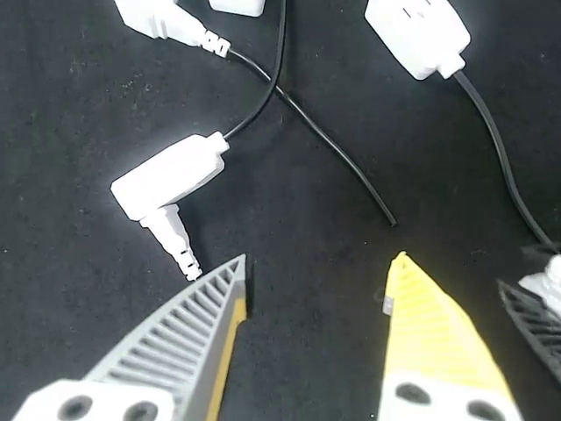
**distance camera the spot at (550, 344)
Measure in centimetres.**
Approximately 11.6 cm.

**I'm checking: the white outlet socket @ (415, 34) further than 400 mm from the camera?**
no

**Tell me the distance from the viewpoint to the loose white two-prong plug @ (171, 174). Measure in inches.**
About 7.1 in from the camera.

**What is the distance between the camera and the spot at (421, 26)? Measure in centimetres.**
Approximately 19.6 cm.

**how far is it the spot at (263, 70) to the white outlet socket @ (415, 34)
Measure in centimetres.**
approx 7.8 cm

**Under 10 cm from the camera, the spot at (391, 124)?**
no

